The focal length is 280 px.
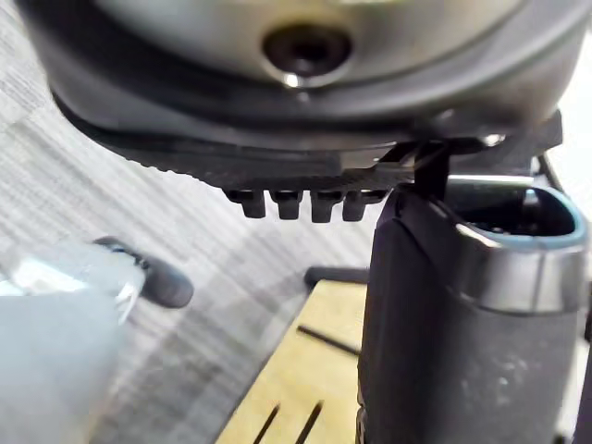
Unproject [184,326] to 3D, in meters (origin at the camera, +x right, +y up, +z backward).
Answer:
(-0.253, -0.184, -0.572)

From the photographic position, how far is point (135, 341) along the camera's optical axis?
0.53 metres

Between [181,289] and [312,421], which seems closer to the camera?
[312,421]

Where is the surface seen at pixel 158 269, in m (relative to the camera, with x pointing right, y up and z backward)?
(-0.292, -0.064, -0.545)

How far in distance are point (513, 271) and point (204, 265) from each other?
0.61 metres

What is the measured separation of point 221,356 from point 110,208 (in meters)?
0.37

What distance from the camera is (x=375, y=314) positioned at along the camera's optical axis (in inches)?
2.71

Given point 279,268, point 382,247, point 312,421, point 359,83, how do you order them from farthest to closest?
point 279,268 → point 312,421 → point 382,247 → point 359,83

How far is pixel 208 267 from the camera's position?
59.6 centimetres

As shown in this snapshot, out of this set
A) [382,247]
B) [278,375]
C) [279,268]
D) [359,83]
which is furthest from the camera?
[279,268]

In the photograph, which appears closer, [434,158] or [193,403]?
[434,158]

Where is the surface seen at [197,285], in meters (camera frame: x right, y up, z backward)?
(-0.232, -0.102, -0.584)

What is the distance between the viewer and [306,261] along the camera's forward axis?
0.72 metres

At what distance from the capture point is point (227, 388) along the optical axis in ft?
2.02

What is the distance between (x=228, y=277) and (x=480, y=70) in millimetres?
623

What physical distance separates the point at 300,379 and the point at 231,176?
0.46 metres

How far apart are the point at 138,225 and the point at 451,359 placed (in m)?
0.60

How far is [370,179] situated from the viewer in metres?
0.07

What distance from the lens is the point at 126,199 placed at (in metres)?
0.53

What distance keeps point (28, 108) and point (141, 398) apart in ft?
1.83

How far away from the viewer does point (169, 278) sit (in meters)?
0.55

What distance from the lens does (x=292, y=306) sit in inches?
27.53

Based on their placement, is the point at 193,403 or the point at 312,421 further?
the point at 193,403
